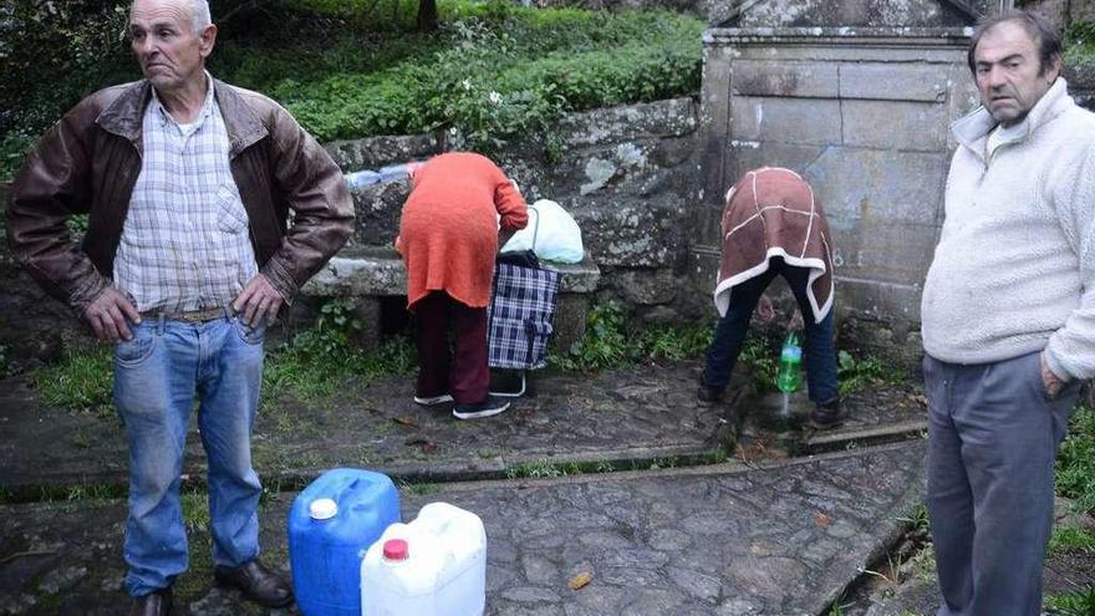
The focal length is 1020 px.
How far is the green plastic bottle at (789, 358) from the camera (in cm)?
615.2
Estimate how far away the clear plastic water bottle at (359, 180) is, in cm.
680.9
